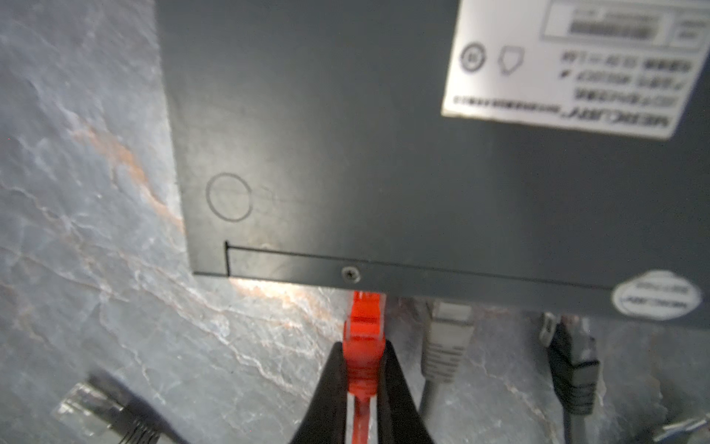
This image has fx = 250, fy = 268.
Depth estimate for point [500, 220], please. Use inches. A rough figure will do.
2
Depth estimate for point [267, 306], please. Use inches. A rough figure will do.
4
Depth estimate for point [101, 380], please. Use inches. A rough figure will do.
5
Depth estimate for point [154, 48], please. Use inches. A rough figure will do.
3
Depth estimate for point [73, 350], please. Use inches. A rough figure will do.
4
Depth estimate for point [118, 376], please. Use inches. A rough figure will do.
5
